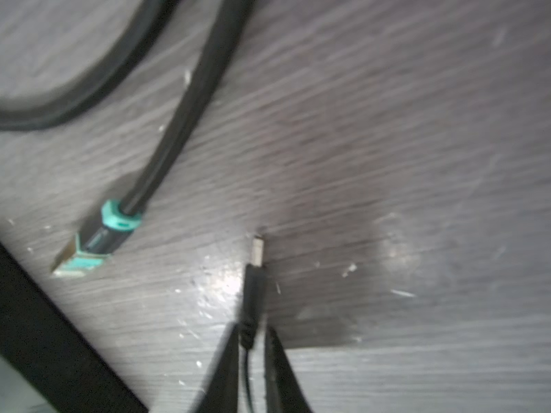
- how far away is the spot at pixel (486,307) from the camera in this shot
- 3.0 in
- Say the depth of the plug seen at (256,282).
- 3.1 in
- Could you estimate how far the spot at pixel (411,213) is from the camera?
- 2.7 in
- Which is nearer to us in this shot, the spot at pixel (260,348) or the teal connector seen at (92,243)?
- the teal connector seen at (92,243)
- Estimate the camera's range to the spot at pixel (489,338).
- 3.1 in
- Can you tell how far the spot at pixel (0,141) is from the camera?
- 3.2 in
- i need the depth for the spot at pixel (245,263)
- 3.3 in
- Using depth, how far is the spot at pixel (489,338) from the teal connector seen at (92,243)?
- 5.3 in
